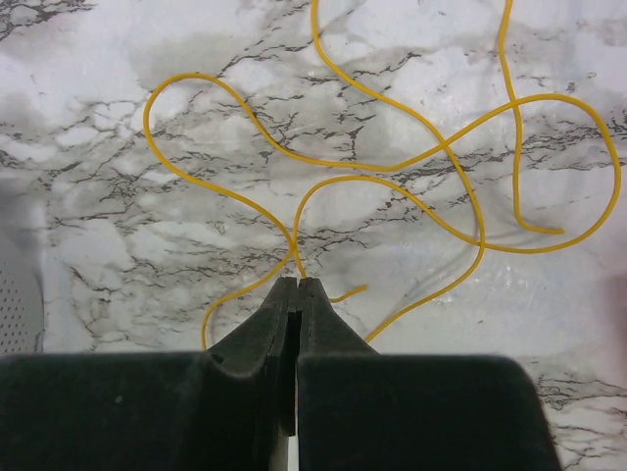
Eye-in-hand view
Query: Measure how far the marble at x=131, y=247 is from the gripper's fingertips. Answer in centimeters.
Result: 10.8 centimeters
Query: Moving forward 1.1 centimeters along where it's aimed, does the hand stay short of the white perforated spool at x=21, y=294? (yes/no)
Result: Yes
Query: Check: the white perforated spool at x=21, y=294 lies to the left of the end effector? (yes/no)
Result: Yes
